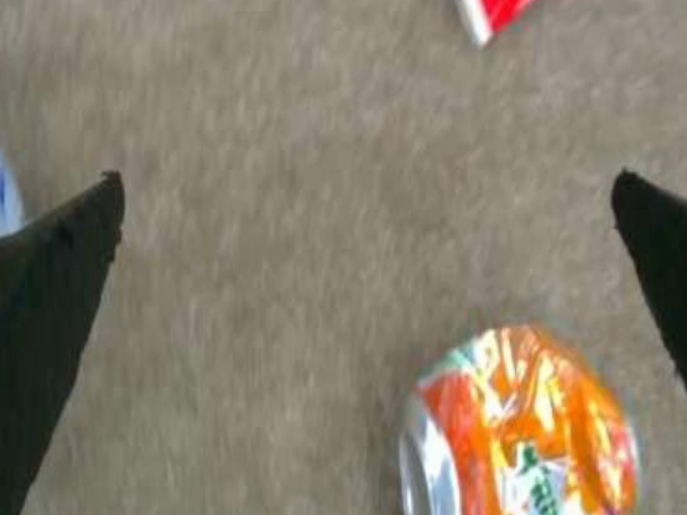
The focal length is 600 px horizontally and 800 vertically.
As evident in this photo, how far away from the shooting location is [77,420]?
11.70 inches

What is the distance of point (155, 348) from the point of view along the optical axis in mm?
312

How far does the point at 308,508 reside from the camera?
30.9cm

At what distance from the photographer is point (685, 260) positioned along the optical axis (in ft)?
0.346

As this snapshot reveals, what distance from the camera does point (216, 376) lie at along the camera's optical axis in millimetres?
314

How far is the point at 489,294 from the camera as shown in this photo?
1.147 ft

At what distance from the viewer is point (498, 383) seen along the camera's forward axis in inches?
11.44

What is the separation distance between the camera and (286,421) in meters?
0.316

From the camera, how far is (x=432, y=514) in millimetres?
289

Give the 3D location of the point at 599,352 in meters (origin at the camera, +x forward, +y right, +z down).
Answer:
(0.353, 0.146, 0.040)
